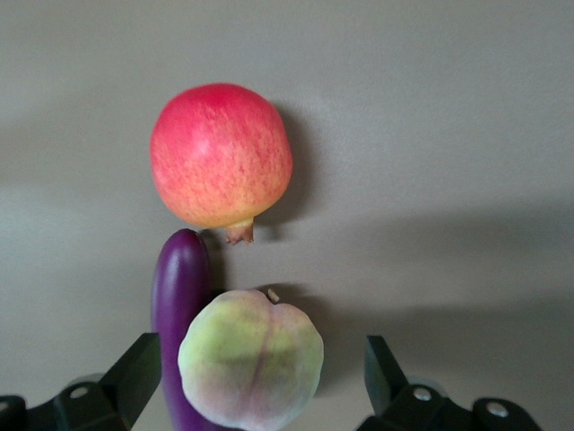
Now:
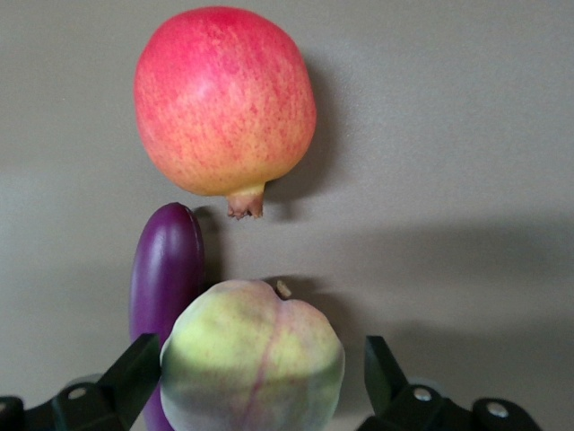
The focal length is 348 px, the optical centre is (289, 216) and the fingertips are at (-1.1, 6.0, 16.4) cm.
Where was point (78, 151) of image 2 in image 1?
[98, 183]
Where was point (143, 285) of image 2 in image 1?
[164, 297]
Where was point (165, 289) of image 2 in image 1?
[181, 299]
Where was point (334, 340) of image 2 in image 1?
[314, 332]
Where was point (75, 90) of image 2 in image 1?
[94, 132]
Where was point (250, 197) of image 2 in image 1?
[242, 228]
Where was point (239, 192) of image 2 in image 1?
[234, 225]
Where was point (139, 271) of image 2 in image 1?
[159, 286]
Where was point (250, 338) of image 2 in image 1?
[251, 334]
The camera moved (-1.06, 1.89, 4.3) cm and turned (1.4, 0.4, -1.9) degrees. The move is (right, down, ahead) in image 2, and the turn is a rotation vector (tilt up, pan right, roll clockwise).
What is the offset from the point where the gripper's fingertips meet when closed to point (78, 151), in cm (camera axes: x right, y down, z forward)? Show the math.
Match in image 1: (98, 183)
Lens distortion: small
Corrected for the turn = (98, 183) rotated by (-1.4, -0.4, 1.9) degrees = (96, 185)
Parallax in y = 185 - 151 = 34 px
Pixels from centre = 185 - 216 = -31 px
Depth = (focal length * move down - pixels from centre * move ahead) / parallax = (348 * 1.89 - (-31) * 4.3) / 34 = (657.72 - (-133.3)) / 34 = 791.02 / 34 = 23.3 cm
Right of the camera ≈ -14.3 cm
Down from the camera ≈ -4.4 cm
From the fingertips = (right, down, depth) - fingertips = (-14.3, -4.4, 23.3) - (-1.1, 6.0, 16.4) = (-13.2, -10.4, 6.9) cm
Between the fingers? no
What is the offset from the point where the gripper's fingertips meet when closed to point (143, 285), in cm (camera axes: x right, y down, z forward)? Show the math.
Match in image 1: (164, 297)
Lens distortion: small
Corrected for the turn = (164, 297) rotated by (-1.4, -0.4, 1.9) degrees = (158, 302)
Parallax in y = 302 - 285 = 17 px
Pixels from centre = 302 - 216 = 86 px
Depth = (focal length * move down - pixels from centre * move ahead) / parallax = (348 * 1.89 - 86 * 4.3) / 17 = (657.72 - 369.8) / 17 = 287.92 / 17 = 16.9 cm
Right of the camera = (x - centre x) * depth / focal length = (143 - 289) * 16.9 / 348 = -7.1 cm
Down from the camera = (y - centre y) * depth / focal length = (285 - 216) * 16.9 / 348 = 3.4 cm
From the fingertips = (right, down, depth) - fingertips = (-7.1, 3.4, 16.9) - (-1.1, 6.0, 16.4) = (-6.0, -2.6, 0.5) cm
Between the fingers? no
